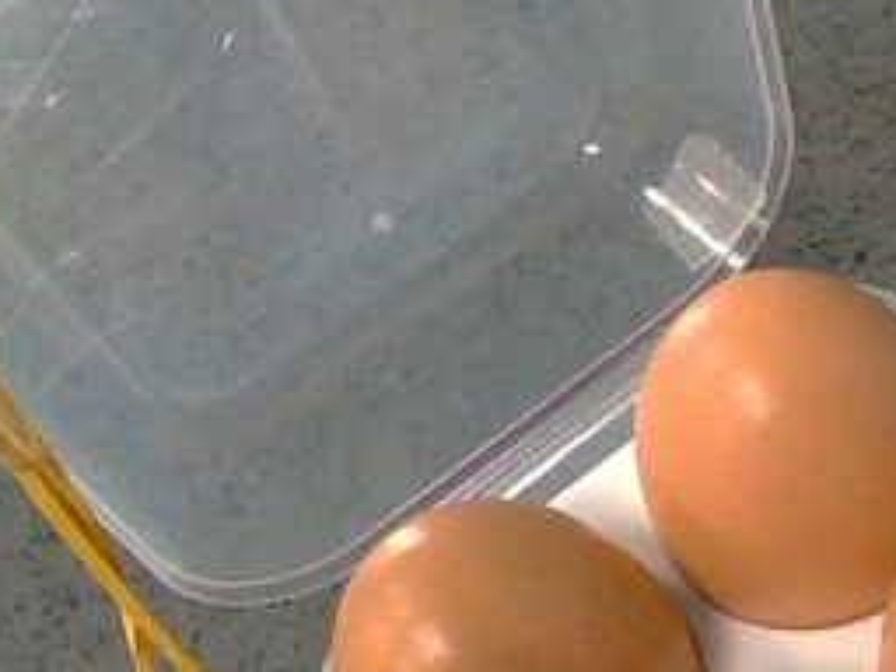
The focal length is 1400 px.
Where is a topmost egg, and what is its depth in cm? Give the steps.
Position in the image: (806, 449)
Edges: (692, 583), (892, 308)
Apparent size = √((892 - 692)² + (583 - 308)²) = 340 px
Actual size ≈ 4.7 cm
Distance = focal length · actual size / apparent size = 1400 · 4.7 / 340 = 19.4 cm
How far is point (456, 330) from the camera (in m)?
0.25
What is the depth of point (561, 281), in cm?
24.8
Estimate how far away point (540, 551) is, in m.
0.18
